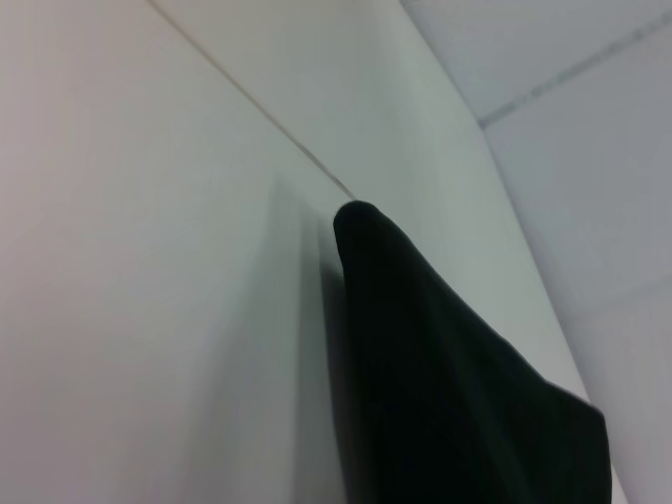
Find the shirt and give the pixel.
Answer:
(441, 389)

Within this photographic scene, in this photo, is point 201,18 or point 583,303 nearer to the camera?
point 201,18

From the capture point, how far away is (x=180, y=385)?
177 millimetres

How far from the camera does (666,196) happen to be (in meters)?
0.834

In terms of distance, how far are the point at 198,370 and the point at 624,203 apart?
0.809 metres

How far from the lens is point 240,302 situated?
222 millimetres

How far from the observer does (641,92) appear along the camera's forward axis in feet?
2.959

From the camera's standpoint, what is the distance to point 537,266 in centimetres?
90.0

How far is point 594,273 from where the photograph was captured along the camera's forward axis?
0.852 m

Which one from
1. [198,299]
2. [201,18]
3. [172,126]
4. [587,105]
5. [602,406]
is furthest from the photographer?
[587,105]

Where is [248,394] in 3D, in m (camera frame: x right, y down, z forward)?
(-0.025, 0.044, 0.202)

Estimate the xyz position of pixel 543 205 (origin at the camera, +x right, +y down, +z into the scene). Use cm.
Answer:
(30.9, -7.3, 92.8)

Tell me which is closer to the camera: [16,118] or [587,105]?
[16,118]

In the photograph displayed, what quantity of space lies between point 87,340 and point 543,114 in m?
0.937

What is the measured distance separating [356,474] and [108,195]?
13.1cm

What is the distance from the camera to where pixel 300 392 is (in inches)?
8.98

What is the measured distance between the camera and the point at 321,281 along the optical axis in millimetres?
285

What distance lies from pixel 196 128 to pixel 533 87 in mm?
864
